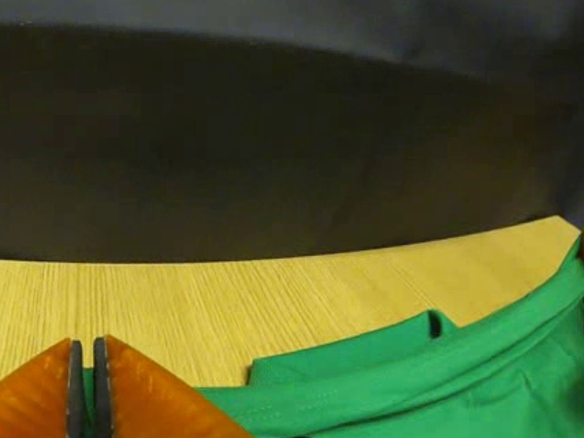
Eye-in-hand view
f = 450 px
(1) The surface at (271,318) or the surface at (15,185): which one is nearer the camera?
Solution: the surface at (15,185)
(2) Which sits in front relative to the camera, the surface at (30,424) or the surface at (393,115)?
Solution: the surface at (30,424)
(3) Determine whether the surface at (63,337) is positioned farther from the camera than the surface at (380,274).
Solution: no
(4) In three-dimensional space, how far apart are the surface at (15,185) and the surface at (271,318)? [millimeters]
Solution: 183 mm
